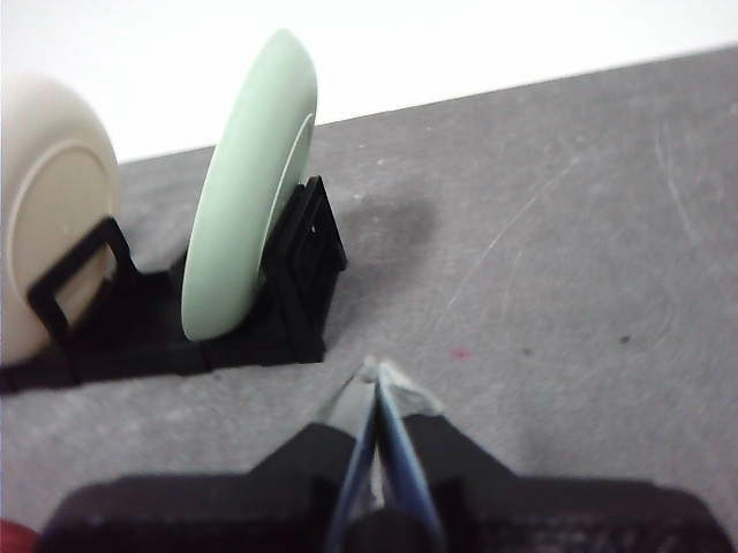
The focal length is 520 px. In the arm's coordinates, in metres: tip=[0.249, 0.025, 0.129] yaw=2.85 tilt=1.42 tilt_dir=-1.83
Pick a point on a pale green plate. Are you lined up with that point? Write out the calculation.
Pale green plate: at (260, 156)
Going straight down, the gripper lands: below the picture
Error right in the picture ~ -0.053 m
Error up in the picture ~ 0.147 m
Picture right, in the arm's axes = (cos(yaw), sin(yaw)) = (cos(2.85), sin(2.85)) = (-0.958, 0.287)
Picture up, in the arm's axes = (-sin(yaw), cos(yaw)) = (-0.287, -0.958)
Move = error right * picture right + error up * picture up = -0.053 * (-0.958, 0.287) + 0.147 * (-0.287, -0.958) = (0.009, -0.156) m
Target = tip + move = (0.249, 0.025) + (0.009, -0.156) = (0.258, -0.131) m
Distance to move = sqrt(0.009**2 + (-0.156)**2) = 0.156 m
Lined up (within 0.02 m)? 0.156 >= 0.02, so no
